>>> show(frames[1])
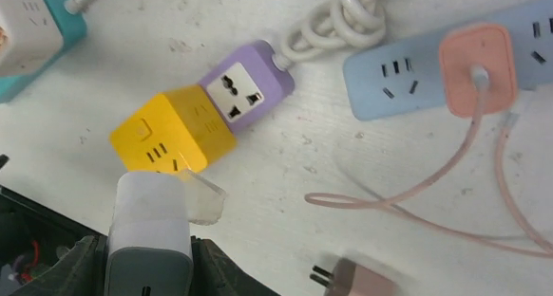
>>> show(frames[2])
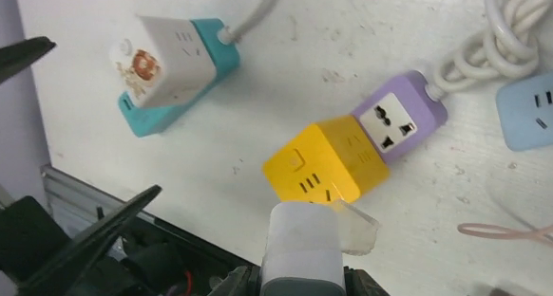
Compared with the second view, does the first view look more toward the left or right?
right
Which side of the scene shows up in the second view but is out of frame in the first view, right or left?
left
